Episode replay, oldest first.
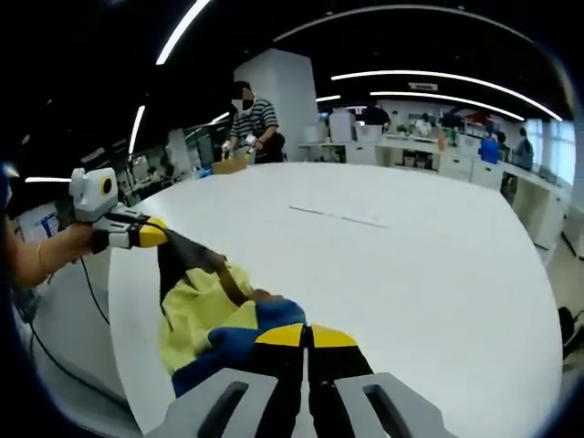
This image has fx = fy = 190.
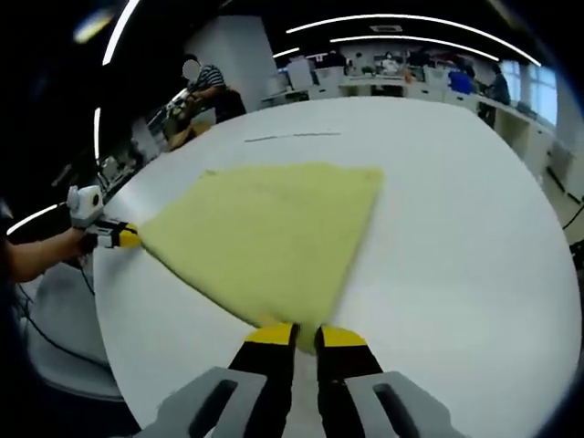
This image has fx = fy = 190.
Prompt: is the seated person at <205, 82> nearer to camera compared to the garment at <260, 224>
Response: No

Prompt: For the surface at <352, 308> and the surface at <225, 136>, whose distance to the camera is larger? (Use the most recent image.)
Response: surface at <225, 136>

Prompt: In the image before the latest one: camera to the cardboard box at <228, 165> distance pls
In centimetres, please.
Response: 122.8

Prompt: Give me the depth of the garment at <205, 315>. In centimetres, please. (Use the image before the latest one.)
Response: 19.8

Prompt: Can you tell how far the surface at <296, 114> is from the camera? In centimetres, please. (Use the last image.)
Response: 62.9

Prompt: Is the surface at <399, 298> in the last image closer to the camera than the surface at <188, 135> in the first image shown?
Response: Yes

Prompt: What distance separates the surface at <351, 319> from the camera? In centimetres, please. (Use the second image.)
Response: 12.2

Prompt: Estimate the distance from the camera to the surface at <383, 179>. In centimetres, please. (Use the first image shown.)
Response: 65.7

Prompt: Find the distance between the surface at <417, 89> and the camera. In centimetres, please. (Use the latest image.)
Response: 129.7

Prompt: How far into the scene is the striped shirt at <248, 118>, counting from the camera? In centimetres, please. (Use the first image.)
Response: 140.5

